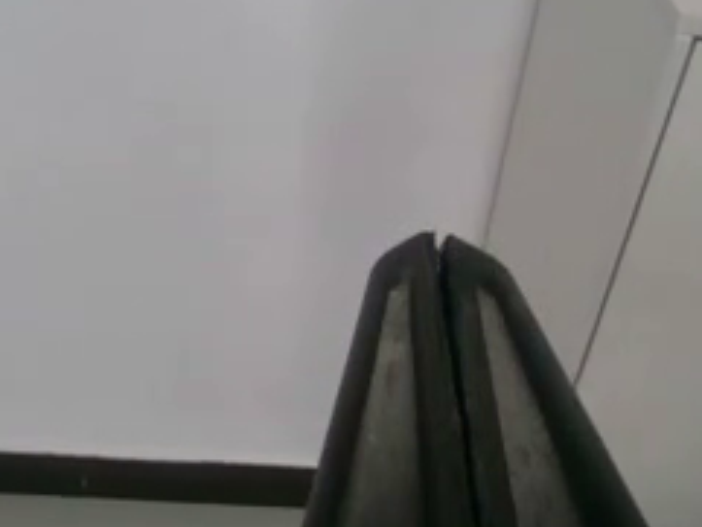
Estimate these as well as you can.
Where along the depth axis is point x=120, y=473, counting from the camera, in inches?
44.9 inches
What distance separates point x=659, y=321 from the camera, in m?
0.615 meters
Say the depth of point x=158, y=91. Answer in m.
0.859 meters
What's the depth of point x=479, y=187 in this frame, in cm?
91.7 centimeters
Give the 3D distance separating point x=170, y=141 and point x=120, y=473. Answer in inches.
18.0 inches
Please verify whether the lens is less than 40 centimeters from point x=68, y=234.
nope
